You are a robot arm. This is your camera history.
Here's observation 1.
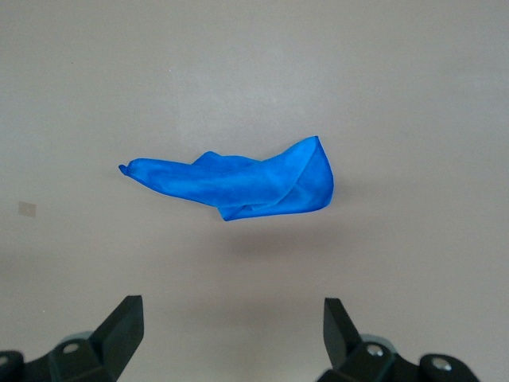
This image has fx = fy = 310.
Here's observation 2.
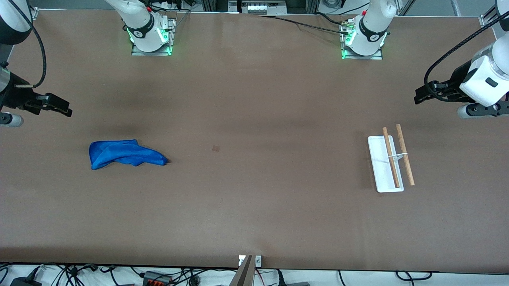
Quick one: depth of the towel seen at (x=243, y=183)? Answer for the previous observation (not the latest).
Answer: The distance from the camera to the towel seen at (x=243, y=183) comes out to 48.7 cm.
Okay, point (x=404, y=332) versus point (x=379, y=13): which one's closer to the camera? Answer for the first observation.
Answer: Between point (x=404, y=332) and point (x=379, y=13), the lens is nearest to point (x=379, y=13).
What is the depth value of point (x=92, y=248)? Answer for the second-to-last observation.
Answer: Point (x=92, y=248) is at a depth of 54.1 cm.
